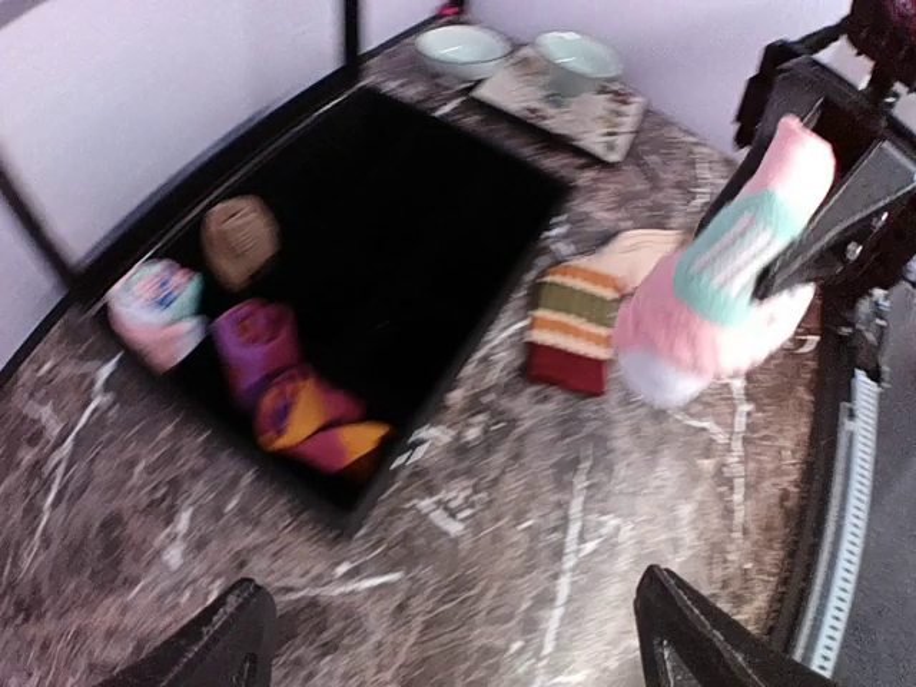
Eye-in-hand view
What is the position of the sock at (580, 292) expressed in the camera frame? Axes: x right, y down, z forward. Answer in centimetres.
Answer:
(12.5, -4.9, 44.7)
